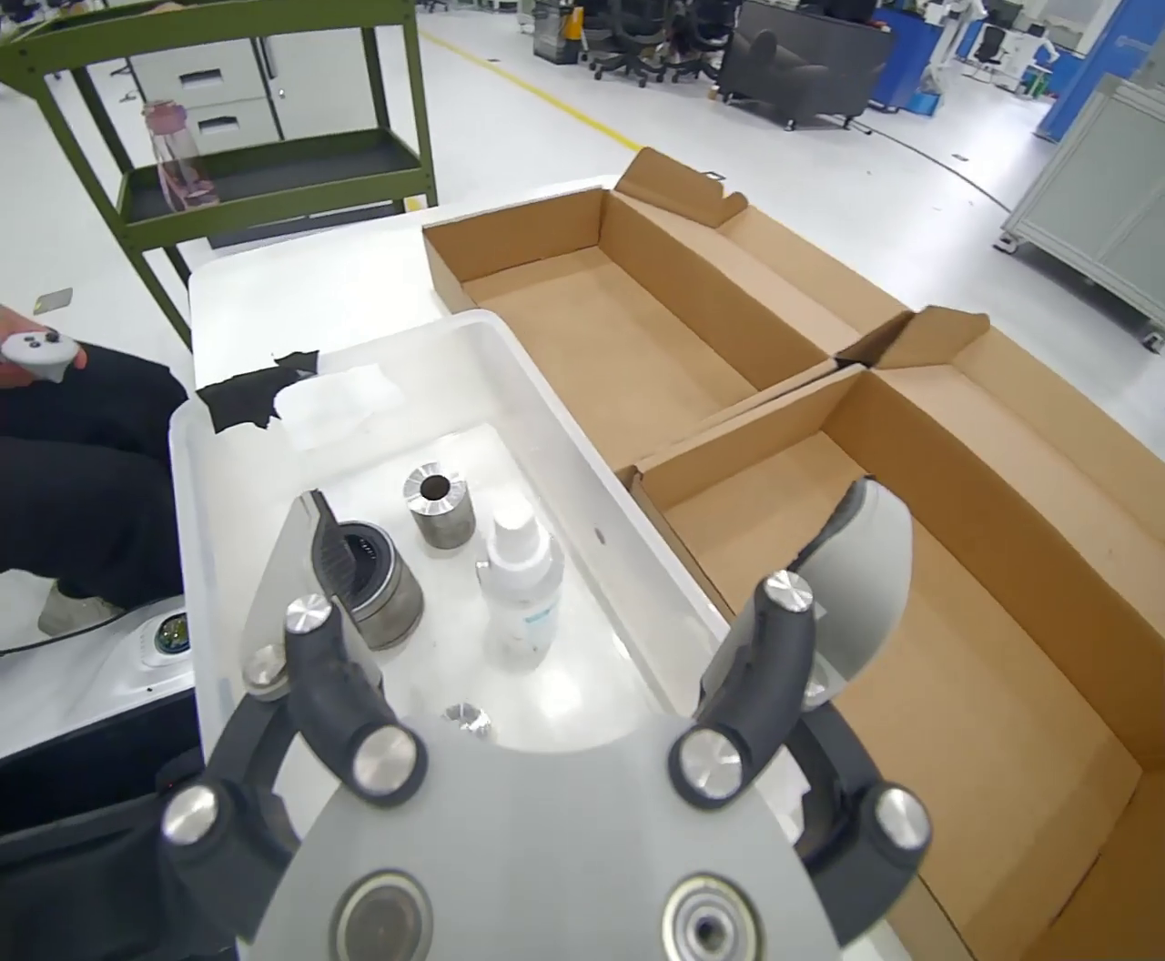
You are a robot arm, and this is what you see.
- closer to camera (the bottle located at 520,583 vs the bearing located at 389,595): bottle
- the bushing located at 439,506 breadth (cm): 3.6
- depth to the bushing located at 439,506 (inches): 10.1
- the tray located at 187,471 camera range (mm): 214
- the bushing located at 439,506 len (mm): 60
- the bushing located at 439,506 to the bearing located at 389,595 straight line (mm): 58
